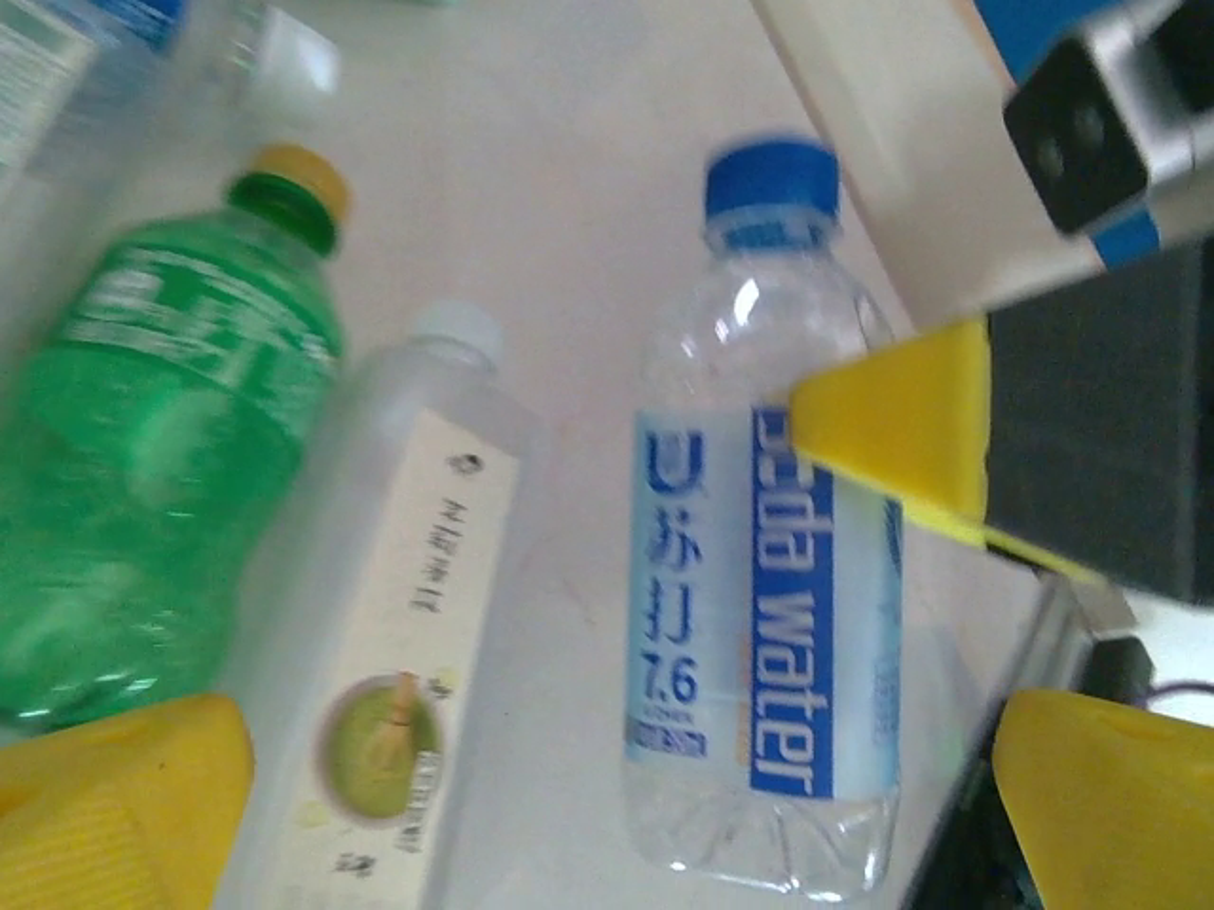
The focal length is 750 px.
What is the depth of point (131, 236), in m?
0.168
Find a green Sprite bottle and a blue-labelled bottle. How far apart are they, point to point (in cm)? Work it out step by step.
Green Sprite bottle: pixel (162, 416), depth ≈ 15.0 cm
Blue-labelled bottle: pixel (765, 598), depth ≈ 15.0 cm
Gap across the image ≈ 12.7 cm
Depth gap = 15.0 - 15.0 = 0.0 cm
Total distance = √(gap across the image² + depth gap²) = √(12.7² + 0.0²) = 12.7 cm
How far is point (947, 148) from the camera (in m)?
0.608
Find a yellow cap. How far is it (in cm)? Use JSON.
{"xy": [293, 162], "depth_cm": 20.8}
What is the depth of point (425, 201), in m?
0.297
